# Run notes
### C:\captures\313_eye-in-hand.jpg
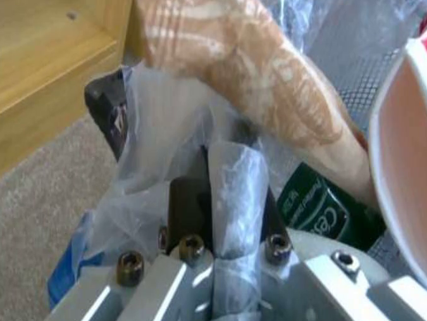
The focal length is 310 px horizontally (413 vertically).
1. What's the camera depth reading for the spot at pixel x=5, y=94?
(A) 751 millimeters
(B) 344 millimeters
(B)
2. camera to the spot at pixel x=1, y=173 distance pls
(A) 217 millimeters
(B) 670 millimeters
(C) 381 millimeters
(C)
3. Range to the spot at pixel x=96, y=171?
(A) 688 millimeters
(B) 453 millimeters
(B)
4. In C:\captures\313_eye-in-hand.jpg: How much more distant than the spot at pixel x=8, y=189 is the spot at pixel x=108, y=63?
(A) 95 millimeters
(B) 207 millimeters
(A)
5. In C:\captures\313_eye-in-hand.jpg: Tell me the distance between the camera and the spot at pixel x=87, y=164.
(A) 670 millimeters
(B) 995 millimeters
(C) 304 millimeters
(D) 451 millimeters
(D)
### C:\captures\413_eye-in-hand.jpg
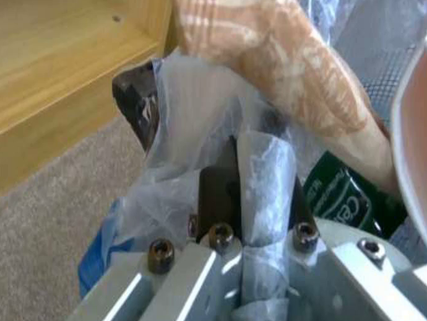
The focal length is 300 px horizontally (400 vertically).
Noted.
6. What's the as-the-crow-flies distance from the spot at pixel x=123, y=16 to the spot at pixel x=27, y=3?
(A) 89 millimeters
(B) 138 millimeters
(B)
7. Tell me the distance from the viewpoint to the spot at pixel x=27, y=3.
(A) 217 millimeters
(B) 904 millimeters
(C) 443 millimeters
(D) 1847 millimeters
(C)
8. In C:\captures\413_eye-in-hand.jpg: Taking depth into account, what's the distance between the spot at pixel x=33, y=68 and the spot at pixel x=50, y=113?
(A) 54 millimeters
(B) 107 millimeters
(A)
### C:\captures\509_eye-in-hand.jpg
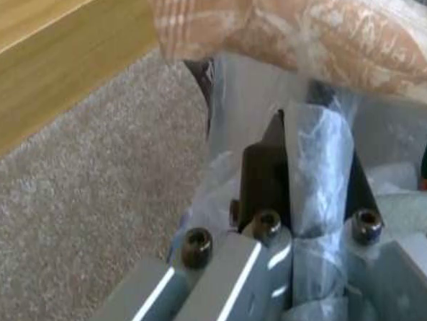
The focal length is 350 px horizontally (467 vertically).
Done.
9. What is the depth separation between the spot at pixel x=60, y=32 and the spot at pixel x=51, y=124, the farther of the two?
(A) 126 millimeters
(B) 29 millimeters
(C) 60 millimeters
(C)
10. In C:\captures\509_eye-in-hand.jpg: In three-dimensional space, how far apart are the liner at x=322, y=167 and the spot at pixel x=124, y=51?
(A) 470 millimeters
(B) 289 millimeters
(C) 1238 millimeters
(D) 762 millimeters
(B)
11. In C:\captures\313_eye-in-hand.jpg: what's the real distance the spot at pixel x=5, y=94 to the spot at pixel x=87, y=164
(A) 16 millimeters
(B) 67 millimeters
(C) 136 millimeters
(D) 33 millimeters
(C)
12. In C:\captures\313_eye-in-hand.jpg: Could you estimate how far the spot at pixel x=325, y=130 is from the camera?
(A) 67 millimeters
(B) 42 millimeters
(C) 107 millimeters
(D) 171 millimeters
(C)
